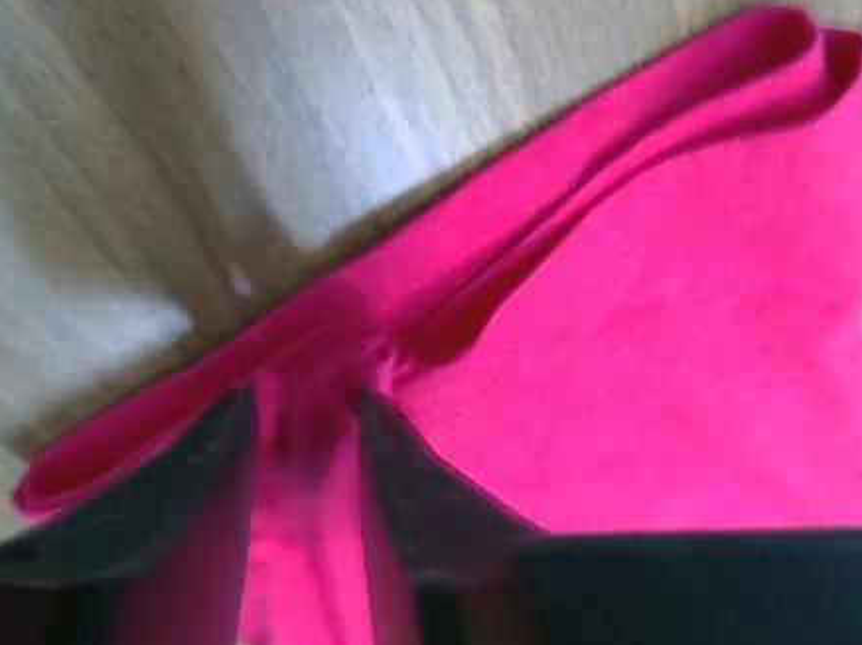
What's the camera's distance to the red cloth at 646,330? Around 0.179 meters
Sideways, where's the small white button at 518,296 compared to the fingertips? I'd need a view that shows the small white button, and this one doesn't.
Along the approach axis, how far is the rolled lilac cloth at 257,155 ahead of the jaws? I don't see the rolled lilac cloth anywhere in the frame.
